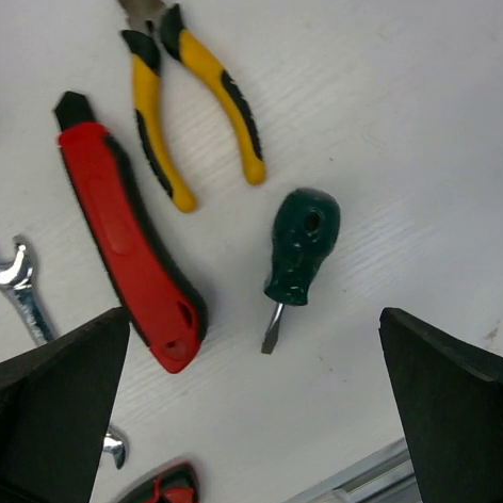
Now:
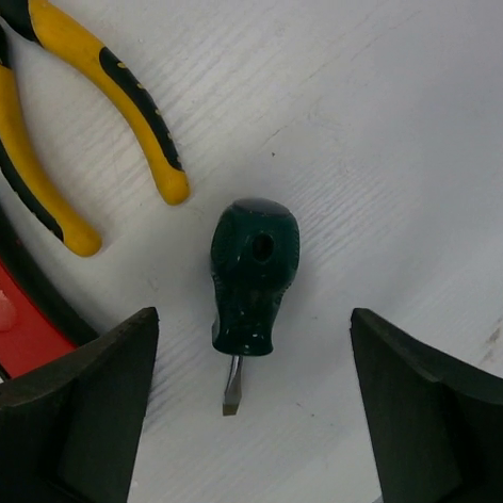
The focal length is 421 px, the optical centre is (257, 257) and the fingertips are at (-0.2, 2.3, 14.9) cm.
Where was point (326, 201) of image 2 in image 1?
[366, 201]
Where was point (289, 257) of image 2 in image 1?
[330, 232]
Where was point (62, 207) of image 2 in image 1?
[175, 175]
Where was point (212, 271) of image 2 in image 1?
[273, 236]
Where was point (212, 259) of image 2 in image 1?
[274, 228]
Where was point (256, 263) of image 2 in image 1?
[305, 233]
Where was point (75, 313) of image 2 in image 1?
[168, 253]
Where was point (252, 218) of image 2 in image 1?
[307, 200]
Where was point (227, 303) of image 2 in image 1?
[280, 261]
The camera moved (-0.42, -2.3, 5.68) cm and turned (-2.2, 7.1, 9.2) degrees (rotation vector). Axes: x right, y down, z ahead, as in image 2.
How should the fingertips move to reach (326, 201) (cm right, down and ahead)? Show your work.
Same point in image 1: (366, 201)
Lens distortion: small
With the camera's turn undone = (366, 201) rotated by (2.2, -7.1, -9.2) degrees = (301, 174)
Shift in y = 174 - 201 = -27 px
Pixels from centre = 174 - 257 = -83 px
Depth = (focal length * move down - pixels from centre * move ahead) / shift = (421 * (-2.3) - (-83) * 5.68) / (-27) = (-968.3 - (-471.44)) / (-27) = -496.86 / (-27) = 18.4 cm
Right of the camera = (x - centre x) * depth / focal length = (326 - 257) * 18.4 / 421 = 3.0 cm
Down from the camera = (y - centre y) * depth / focal length = (201 - 257) * 18.4 / 421 = -2.4 cm
Offset = (right, down, depth) - fingertips = (3.0, -2.4, 18.4) - (-0.2, 2.3, 14.9) = (3.2, -4.7, 3.5) cm
Would the fingertips close on that exact spot? no
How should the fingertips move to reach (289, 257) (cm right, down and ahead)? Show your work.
Same point in image 1: (330, 232)
Lens distortion: small
With the camera's turn undone = (330, 232) rotated by (2.2, -7.1, -9.2) degrees = (271, 209)
Shift in y = 209 - 257 = -48 px
Pixels from centre = 209 - 257 = -48 px
Depth = (focal length * move down - pixels from centre * move ahead) / shift = (421 * (-2.3) - (-48) * 5.68) / (-48) = (-968.3 - (-272.64)) / (-48) = -695.66 / (-48) = 14.5 cm
Right of the camera = (x - centre x) * depth / focal length = (289 - 257) * 14.5 / 421 = 1.1 cm
Down from the camera = (y - centre y) * depth / focal length = (257 - 257) * 14.5 / 421 = 0.0 cm
Offset = (right, down, depth) - fingertips = (1.1, 0.0, 14.5) - (-0.2, 2.3, 14.9) = (1.3, -2.3, -0.4) cm
Would the fingertips close on that exact spot? no
